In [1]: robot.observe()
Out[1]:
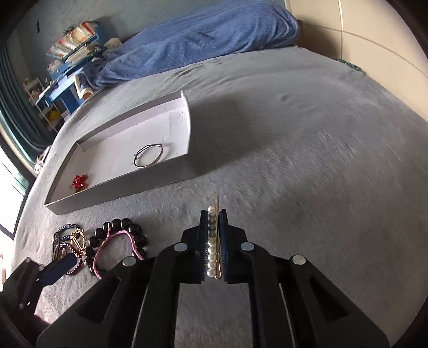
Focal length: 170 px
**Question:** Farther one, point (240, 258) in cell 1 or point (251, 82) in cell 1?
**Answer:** Point (251, 82) in cell 1

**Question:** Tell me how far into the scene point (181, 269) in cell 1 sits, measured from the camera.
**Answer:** Approximately 67 millimeters

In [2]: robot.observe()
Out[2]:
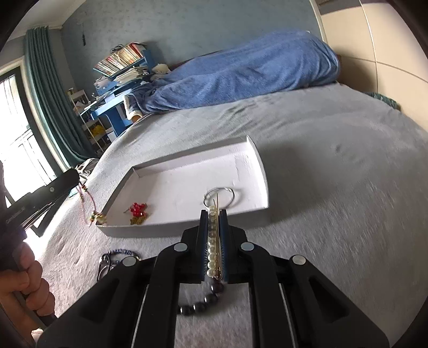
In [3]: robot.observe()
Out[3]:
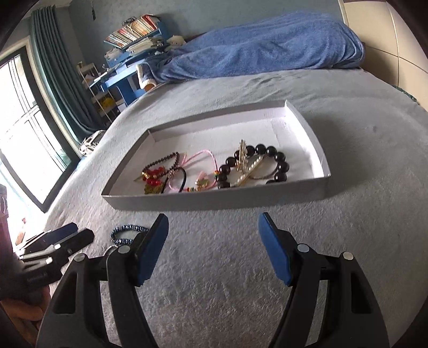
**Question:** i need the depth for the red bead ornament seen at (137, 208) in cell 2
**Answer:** Approximately 282 millimeters

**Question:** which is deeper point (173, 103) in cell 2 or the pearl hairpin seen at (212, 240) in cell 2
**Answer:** Point (173, 103) in cell 2

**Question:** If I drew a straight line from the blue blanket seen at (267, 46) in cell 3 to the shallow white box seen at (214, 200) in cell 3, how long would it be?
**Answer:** Approximately 903 millimeters

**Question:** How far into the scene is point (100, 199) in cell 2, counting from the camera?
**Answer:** Approximately 375 millimeters

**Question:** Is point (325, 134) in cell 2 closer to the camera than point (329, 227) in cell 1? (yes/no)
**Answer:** No

